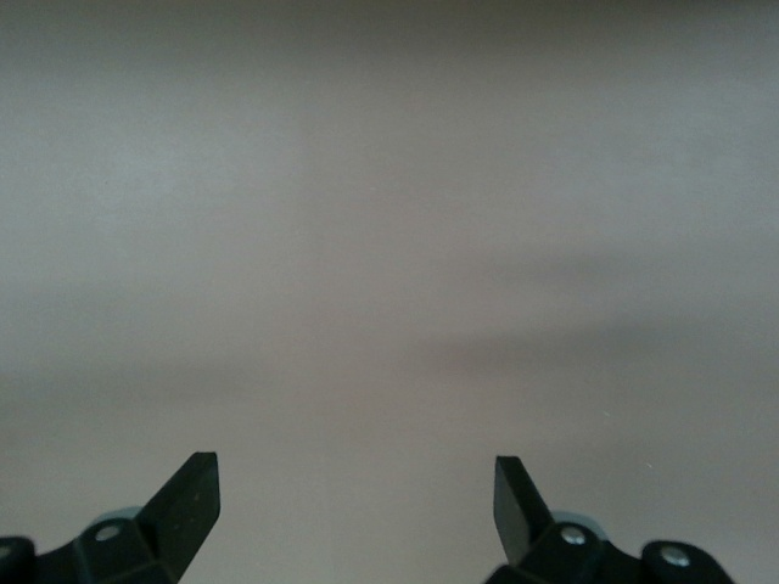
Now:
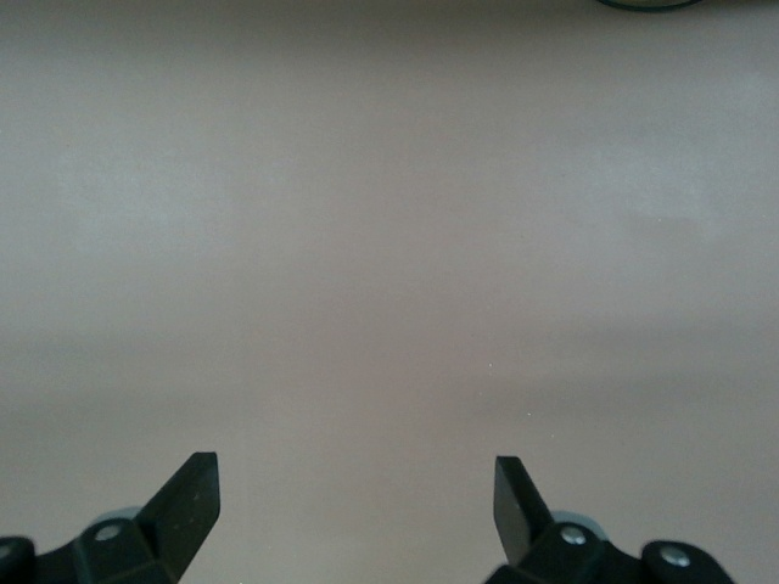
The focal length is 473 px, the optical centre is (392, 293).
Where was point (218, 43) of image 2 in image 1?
[281, 47]
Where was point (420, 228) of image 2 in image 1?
[529, 261]
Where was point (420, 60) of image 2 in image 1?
[528, 58]
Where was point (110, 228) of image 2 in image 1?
[163, 277]
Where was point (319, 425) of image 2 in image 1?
[414, 487]
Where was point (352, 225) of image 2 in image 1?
[449, 262]
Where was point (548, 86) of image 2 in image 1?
[684, 84]
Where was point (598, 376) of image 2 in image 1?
[732, 420]
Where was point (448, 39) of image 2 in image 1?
[563, 30]
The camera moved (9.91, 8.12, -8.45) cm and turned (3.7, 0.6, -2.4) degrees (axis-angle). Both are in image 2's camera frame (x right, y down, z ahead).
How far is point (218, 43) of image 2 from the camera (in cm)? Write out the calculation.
In image 1: (281, 47)
Lens distortion: small
Without the rotation = (281, 47) rotated by (-3.7, -0.6, 2.4) degrees = (289, 80)
Disparity in x = 289 − 218 = 71 px
Pixels from centre = 289 − 392 = -103 px
Depth = (focal length × move right − pixels from centre × move ahead) / disparity = (473 × 9.91 − (-103) × (-8.45)) / 71 = (4687.43 − 870.35) / 71 = 3817.08 / 71 = 53.8 cm
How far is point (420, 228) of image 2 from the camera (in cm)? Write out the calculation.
In image 1: (529, 261)
Lens distortion: small
Without the rotation = (529, 261) rotated by (-3.7, -0.6, 2.4) degrees = (524, 297)
Disparity in x = 524 − 420 = 104 px
Pixels from centre = 524 − 392 = 132 px
Depth = (focal length × move right − pixels from centre × move ahead) / disparity = (473 × 9.91 − 132 × (-8.45)) / 104 = (4687.43 − (-1115.4)) / 104 = 5802.83 / 104 = 55.8 cm
